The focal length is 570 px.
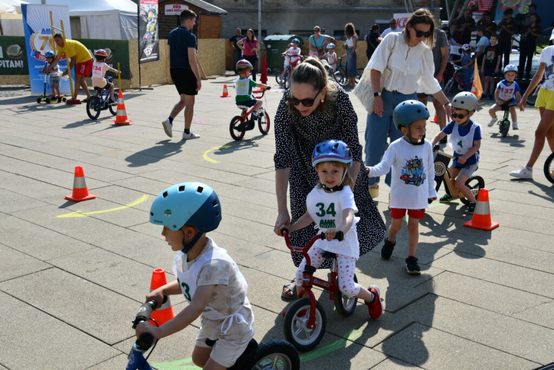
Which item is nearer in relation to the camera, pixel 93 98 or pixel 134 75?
pixel 93 98

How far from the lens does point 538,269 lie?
502 cm

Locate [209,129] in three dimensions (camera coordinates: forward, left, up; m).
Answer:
(12.05, 1.42, 1.18)

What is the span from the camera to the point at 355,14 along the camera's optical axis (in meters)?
34.4

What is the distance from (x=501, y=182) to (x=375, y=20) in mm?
27920

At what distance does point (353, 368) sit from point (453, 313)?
111 cm

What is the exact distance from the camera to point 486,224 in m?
6.13

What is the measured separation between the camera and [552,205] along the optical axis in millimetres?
6957

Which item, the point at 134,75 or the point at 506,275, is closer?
the point at 506,275

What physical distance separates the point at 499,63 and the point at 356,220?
53.8 feet

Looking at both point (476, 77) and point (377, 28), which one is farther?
point (377, 28)

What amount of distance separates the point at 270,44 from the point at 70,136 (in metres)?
16.8

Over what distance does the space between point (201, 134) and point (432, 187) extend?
712 cm

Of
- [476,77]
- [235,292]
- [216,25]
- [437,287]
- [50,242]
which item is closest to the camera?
[235,292]

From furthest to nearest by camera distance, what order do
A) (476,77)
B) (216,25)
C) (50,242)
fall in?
(216,25)
(476,77)
(50,242)

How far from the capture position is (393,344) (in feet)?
12.4

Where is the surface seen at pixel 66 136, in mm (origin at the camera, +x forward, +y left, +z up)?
(11055, 4078, 945)

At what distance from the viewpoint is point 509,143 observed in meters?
10.8

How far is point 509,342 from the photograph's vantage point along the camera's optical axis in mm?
3787

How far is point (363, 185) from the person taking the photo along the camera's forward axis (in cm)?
444

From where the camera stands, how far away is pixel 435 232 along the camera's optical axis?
605 cm

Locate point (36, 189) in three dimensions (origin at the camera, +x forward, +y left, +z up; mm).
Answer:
(7438, 3139, -56)

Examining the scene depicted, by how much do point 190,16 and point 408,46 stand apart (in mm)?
5593
